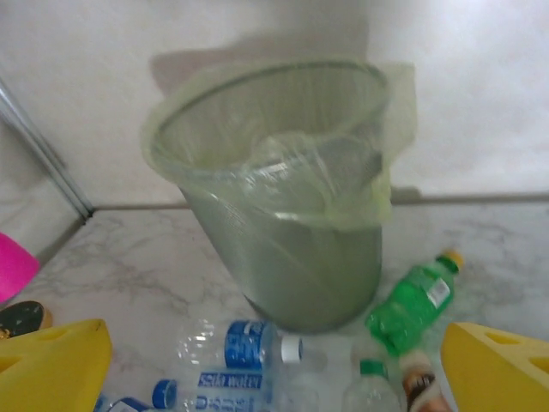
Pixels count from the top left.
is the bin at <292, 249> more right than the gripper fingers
Yes

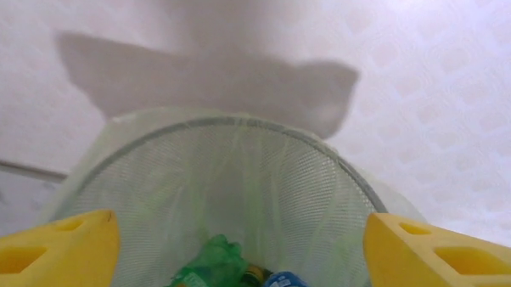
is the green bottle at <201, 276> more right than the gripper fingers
No

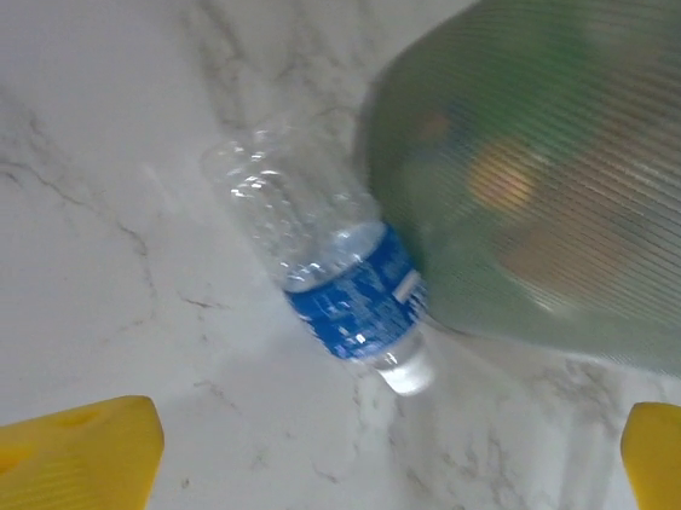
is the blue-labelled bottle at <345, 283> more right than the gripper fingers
No

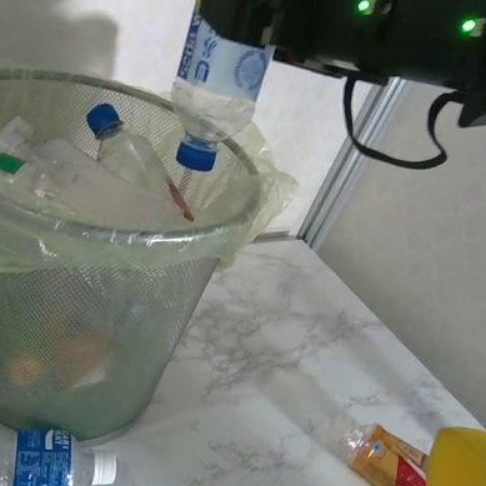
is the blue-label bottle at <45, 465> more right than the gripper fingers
No

